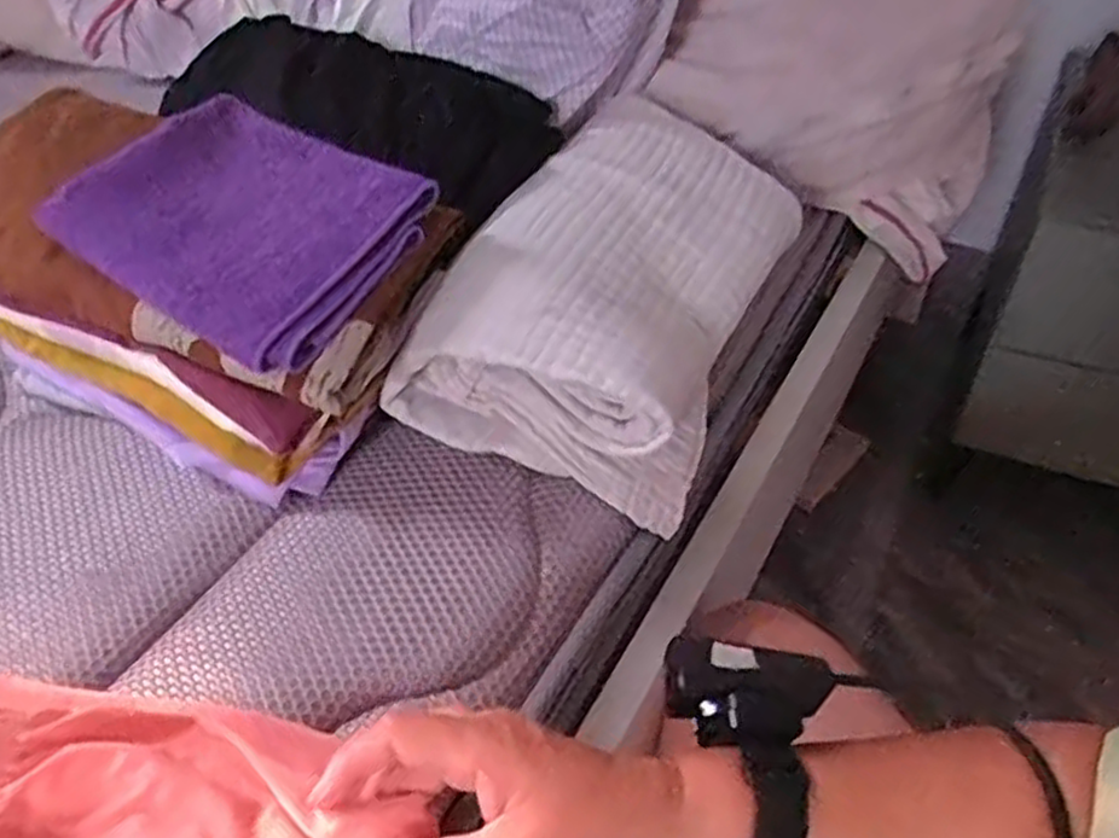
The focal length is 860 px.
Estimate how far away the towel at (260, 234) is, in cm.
46.3
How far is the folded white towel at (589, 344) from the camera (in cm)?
54.9
